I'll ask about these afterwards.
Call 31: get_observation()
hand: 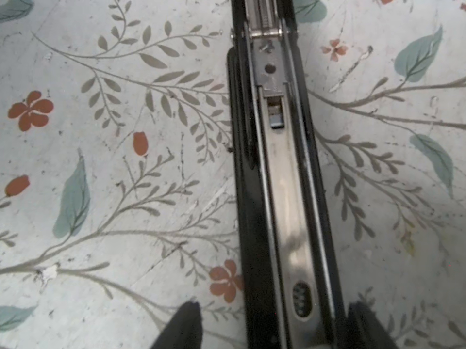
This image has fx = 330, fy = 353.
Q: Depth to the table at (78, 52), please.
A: 5.9 in
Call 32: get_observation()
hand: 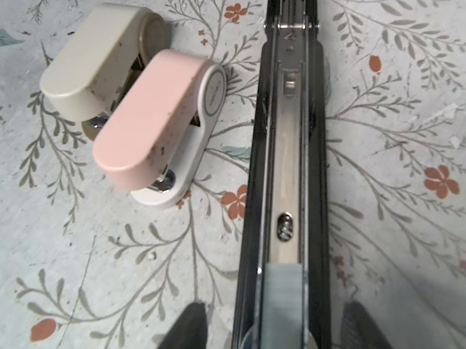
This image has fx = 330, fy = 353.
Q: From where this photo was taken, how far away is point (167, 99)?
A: 5.2 in
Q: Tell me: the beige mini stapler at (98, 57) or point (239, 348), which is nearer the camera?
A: point (239, 348)
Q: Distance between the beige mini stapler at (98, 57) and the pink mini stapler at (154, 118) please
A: 1.6 in
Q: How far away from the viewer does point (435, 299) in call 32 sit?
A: 4.8 in
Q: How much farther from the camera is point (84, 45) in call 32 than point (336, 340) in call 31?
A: 2.2 in
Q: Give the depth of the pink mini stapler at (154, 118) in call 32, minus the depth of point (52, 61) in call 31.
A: -0.9 in
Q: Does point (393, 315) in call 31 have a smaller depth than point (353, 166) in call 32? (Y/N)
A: Y
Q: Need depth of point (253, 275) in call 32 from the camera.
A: 4.9 in
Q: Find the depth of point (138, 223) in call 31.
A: 5.4 in
